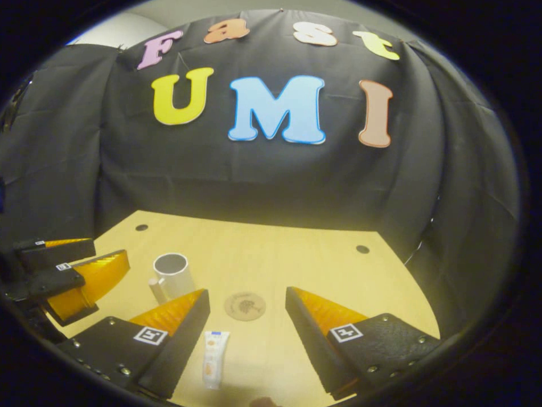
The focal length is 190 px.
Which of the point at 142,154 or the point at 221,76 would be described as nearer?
the point at 221,76

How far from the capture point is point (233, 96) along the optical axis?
51.4cm

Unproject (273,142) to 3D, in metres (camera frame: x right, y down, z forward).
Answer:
(0.013, -0.233, 0.590)

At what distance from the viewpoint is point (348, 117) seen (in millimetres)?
502

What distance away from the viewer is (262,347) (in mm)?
267

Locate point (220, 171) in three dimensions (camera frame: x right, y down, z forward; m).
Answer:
(-0.189, -0.140, 0.664)

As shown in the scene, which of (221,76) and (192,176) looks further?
(192,176)

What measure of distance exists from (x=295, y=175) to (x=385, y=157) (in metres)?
0.352

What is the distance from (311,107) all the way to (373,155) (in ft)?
0.935

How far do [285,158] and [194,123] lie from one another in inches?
14.45

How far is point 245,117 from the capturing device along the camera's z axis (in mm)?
554

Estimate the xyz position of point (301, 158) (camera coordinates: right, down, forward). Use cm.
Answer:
(10.7, -17.2, 60.2)

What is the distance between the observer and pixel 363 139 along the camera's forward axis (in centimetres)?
53.6

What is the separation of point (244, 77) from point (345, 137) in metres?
0.403

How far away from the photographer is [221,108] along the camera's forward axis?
0.543m

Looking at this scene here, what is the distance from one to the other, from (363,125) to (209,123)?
539mm

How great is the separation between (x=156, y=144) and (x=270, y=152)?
48.4cm

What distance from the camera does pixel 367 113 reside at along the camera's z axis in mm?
476

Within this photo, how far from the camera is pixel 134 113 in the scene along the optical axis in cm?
54.5

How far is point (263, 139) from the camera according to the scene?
1.930ft
